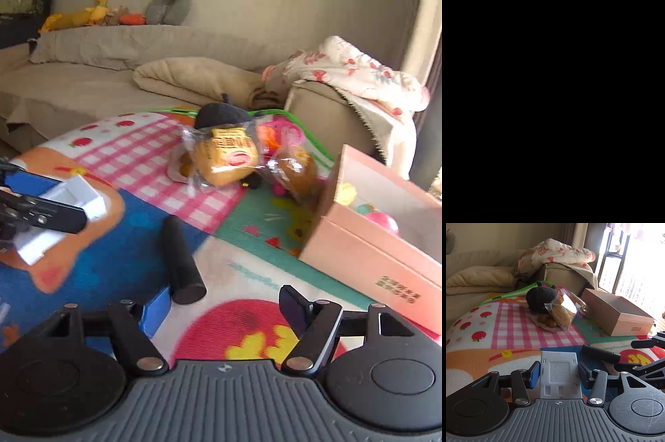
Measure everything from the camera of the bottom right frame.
depth to the cylinder seen at (600, 354) - 214 millimeters
the white plastic block seen at (560, 374) camera range - 131 millimeters
real distance the cylinder seen at (600, 354) to the colourful play mat seen at (518, 330) - 167 millimeters
